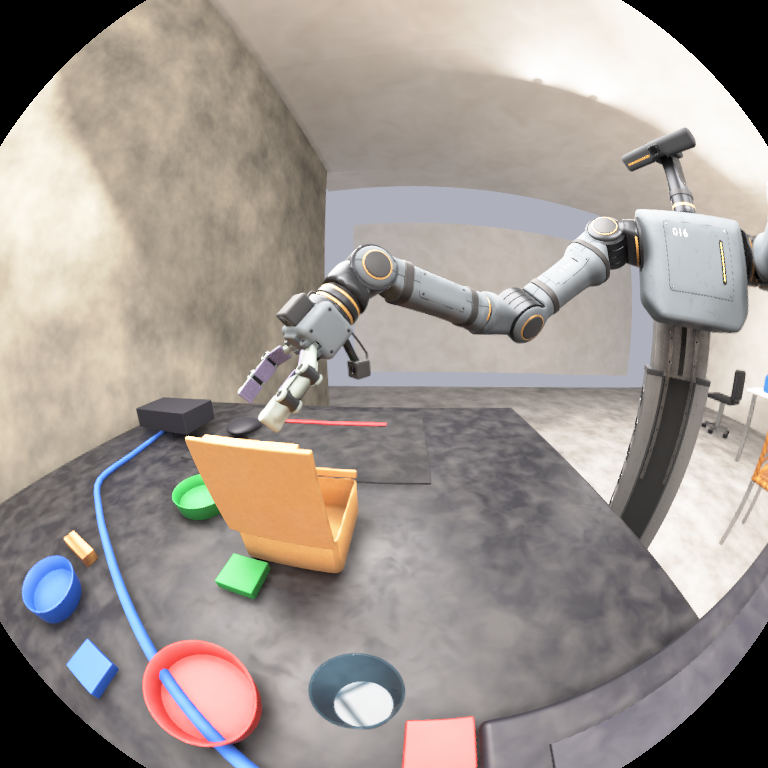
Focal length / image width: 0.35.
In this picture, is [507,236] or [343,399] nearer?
[343,399]

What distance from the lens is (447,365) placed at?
527.6cm

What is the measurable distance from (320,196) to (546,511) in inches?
131.60

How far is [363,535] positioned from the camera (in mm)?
332

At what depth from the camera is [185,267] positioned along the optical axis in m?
0.89

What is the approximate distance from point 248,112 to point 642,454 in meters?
2.51

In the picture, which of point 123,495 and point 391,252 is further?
point 391,252

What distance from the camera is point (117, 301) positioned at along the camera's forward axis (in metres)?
0.57

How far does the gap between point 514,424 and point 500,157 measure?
317.4 centimetres

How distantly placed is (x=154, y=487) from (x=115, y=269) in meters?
0.76

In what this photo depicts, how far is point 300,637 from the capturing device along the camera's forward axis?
0.569 ft

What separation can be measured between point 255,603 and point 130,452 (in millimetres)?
598

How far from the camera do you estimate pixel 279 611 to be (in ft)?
0.66

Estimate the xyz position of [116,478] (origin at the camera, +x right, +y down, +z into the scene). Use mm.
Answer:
(-586, 207, 363)

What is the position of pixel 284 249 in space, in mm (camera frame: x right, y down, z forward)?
(-784, -1060, 1868)

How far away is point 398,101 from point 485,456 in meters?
2.67

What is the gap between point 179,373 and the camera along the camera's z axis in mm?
930

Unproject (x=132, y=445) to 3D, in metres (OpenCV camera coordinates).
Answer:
(-0.703, 0.172, 0.517)

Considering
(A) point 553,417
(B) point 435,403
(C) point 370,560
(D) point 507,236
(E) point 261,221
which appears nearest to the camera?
(C) point 370,560

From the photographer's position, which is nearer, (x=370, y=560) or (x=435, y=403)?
(x=370, y=560)

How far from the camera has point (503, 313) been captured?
16.88 inches

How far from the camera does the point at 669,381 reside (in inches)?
16.32

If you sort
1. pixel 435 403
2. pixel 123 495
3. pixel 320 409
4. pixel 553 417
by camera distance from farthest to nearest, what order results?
1. pixel 435 403
2. pixel 553 417
3. pixel 320 409
4. pixel 123 495
